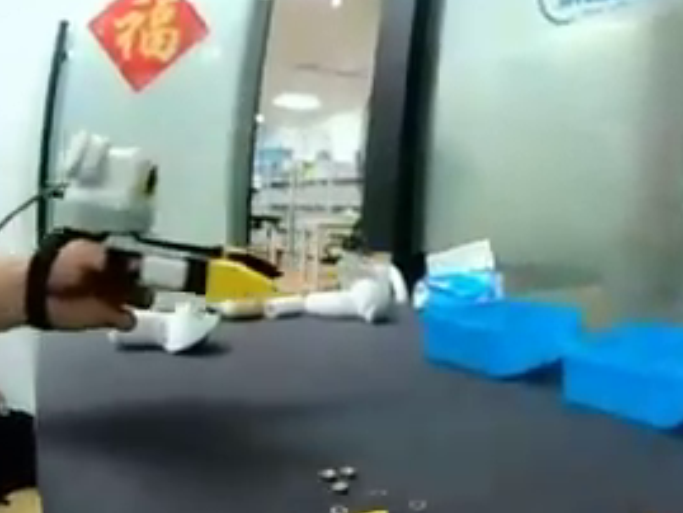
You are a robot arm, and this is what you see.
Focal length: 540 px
Operator: Estimate the distance between the camera and pixel [64, 308]. [mm]
Robot: 384 mm.
Operator: What is the distance between the camera and pixel [176, 125], in mm?
Robot: 1772 mm.
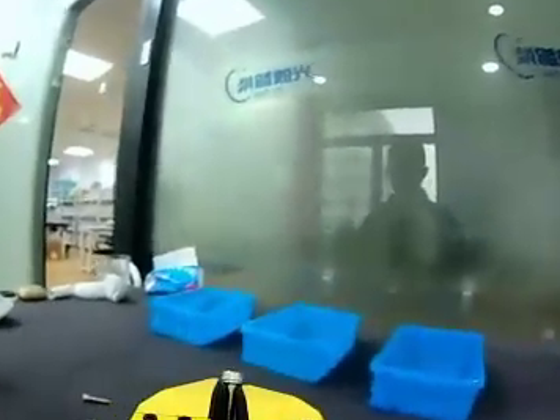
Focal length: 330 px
Operator: Estimate the distance between the camera and pixel [51, 219]. [mm]
Robot: 1486 mm.
Operator: What is the distance between the camera and pixel [101, 326], in mm?
Robot: 465 mm.
